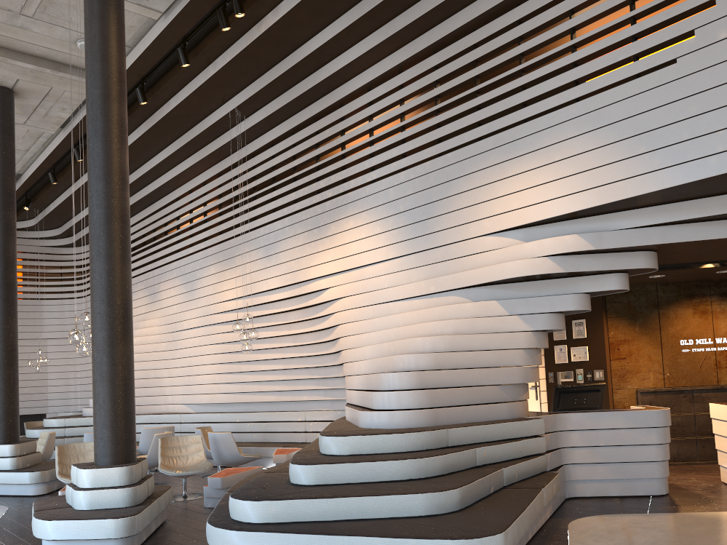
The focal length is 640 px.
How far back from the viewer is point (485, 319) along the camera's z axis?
6.79 metres

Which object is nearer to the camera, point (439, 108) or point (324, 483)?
point (324, 483)

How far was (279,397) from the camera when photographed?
10.7 meters

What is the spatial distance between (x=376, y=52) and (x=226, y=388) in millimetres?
6266

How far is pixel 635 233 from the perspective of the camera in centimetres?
624

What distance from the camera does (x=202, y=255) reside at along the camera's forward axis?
12.0 m

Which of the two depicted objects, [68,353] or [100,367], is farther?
[68,353]

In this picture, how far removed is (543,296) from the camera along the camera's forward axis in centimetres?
672

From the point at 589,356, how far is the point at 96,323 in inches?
259

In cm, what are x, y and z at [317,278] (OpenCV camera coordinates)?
(-67, 9, 940)

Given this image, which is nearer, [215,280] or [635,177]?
[635,177]

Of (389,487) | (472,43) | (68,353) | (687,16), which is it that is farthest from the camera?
(68,353)

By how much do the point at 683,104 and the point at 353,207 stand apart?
428cm

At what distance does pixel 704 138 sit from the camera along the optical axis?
5430mm

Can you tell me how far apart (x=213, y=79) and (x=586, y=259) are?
5928 mm

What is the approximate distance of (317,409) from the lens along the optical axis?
34.2 feet

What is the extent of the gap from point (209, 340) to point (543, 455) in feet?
23.4

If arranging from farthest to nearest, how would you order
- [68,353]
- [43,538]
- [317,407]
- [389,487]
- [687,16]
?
[68,353] > [317,407] > [687,16] > [43,538] > [389,487]

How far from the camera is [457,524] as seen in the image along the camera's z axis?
4188 millimetres

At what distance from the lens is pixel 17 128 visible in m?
11.7

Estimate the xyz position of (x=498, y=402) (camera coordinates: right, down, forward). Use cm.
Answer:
(142, 136, 664)

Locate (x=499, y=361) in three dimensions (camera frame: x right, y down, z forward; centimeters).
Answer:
(140, 92, 657)

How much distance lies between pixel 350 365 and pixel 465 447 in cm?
296
